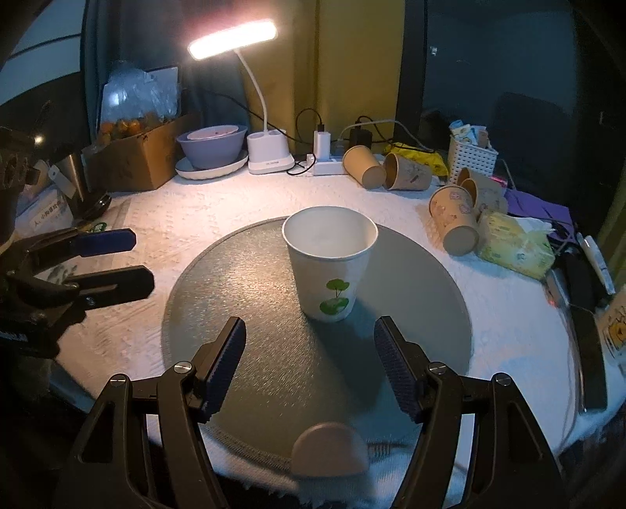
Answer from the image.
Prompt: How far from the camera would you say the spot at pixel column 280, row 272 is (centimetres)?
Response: about 26.1 cm

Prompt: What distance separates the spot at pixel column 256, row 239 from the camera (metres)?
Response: about 0.307 m

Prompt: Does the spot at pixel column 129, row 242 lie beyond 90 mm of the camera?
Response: yep

